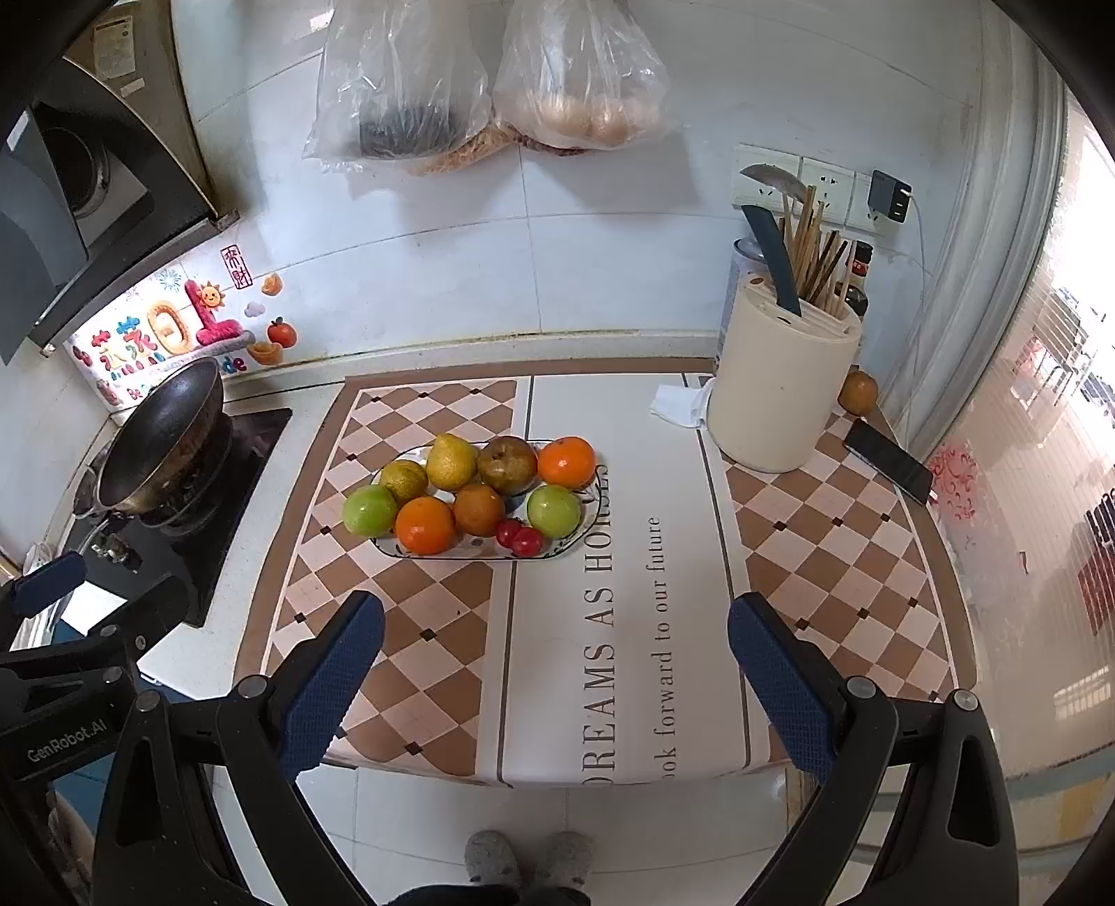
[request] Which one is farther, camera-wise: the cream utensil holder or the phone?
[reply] The phone
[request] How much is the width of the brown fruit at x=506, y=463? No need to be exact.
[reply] ~6 centimeters
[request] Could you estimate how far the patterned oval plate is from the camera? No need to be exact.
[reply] ~45 centimeters
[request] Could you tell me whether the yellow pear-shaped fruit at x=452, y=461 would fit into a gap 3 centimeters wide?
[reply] No
